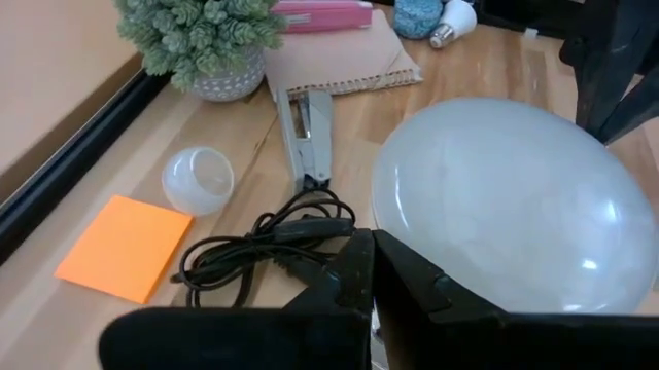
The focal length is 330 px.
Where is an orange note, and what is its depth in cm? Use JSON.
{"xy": [115, 262], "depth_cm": 25.4}
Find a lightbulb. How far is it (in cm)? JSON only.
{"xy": [458, 21], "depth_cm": 42.0}
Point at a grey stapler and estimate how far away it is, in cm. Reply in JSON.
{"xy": [307, 148], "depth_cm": 29.9}
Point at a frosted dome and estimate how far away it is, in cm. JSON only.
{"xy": [507, 195], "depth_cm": 11.8}
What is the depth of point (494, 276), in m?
0.109
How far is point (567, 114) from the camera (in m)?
0.374
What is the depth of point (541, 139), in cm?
12.8
